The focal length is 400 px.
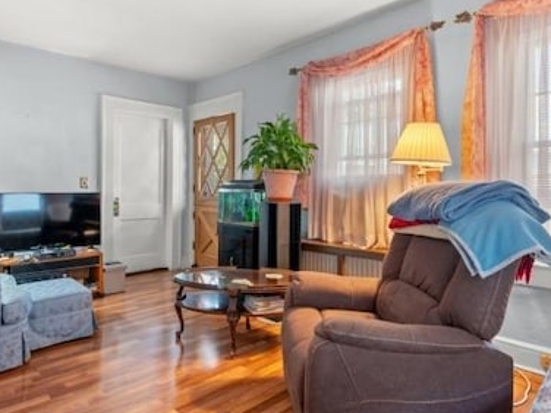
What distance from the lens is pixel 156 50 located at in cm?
406

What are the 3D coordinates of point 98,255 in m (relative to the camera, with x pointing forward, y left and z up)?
(4.05, 1.80, -0.49)

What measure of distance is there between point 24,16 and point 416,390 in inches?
152

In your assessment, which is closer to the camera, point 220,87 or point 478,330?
point 478,330

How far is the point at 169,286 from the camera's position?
4488mm

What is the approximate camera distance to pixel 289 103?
13.2ft

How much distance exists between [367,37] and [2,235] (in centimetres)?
365

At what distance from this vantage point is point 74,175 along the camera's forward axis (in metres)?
4.33

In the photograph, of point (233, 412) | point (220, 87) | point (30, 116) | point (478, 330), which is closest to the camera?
point (478, 330)

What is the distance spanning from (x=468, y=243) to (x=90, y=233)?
3.62m

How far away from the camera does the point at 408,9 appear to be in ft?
9.88

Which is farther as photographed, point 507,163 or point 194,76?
point 194,76

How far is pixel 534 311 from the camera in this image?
252cm

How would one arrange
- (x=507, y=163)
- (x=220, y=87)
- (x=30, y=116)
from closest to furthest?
(x=507, y=163), (x=30, y=116), (x=220, y=87)

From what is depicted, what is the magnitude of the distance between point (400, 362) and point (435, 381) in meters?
0.15

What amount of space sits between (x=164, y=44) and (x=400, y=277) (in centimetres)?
317

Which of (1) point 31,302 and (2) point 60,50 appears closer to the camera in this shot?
(1) point 31,302

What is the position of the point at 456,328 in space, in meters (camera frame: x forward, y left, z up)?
(1.62, -0.71, -0.47)

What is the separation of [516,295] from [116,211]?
160 inches

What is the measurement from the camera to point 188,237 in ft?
17.7

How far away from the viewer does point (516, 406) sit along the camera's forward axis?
215 cm

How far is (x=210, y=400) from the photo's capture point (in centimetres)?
216

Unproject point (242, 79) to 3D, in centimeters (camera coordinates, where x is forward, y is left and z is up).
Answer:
(458, 39, 149)
